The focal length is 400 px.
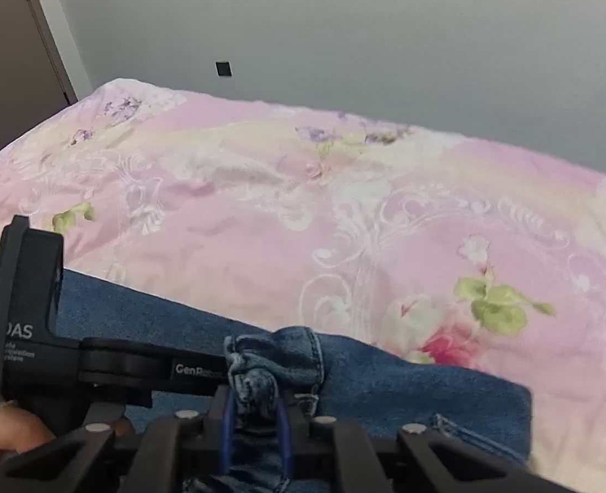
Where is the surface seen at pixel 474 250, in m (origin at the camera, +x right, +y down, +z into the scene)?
(0.180, 0.000, 0.404)

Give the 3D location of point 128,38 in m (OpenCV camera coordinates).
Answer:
(-1.056, -1.375, 2.216)

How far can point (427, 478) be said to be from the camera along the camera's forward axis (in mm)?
66

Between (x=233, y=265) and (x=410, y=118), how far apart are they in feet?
5.063

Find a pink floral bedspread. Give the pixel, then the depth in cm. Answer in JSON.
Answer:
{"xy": [317, 219], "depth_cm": 46.2}

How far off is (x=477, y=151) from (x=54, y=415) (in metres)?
0.595

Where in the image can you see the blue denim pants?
(399, 383)

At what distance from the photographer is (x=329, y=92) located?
73.01 inches

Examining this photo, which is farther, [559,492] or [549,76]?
[549,76]

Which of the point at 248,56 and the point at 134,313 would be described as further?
the point at 248,56

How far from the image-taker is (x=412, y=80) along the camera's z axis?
1602 mm

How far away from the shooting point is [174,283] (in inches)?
16.34

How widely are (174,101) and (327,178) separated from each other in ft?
1.607

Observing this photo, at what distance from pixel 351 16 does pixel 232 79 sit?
812mm

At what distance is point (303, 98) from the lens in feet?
6.415

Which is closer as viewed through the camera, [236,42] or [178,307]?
[178,307]

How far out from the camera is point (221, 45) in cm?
196.5

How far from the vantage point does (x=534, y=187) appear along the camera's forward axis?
1.604 ft

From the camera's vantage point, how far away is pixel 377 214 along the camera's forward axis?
458 mm
